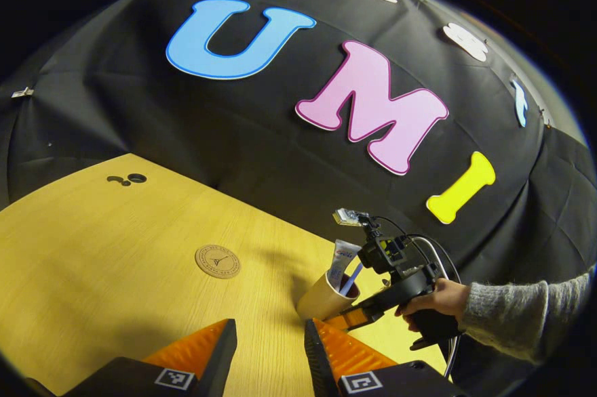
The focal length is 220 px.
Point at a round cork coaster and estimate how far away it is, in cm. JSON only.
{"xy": [217, 261], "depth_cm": 41.3}
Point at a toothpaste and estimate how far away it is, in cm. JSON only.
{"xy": [347, 249], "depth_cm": 36.6}
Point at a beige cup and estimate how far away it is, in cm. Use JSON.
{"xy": [322, 301], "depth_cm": 35.6}
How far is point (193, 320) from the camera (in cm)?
27.5
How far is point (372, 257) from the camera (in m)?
0.311
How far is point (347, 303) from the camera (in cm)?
34.4
